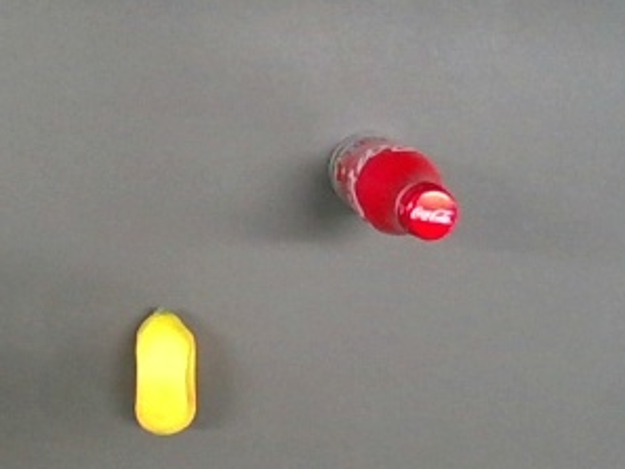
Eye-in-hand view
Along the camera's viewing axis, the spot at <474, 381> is 0.651m out.
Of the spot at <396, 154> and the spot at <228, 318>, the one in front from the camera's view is the spot at <396, 154>.
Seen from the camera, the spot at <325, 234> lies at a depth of 0.612m.
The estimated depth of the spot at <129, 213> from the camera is 0.591m.
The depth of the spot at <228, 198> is 0.597m.
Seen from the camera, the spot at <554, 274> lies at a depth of 0.640m.
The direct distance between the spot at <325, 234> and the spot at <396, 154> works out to 0.126m.
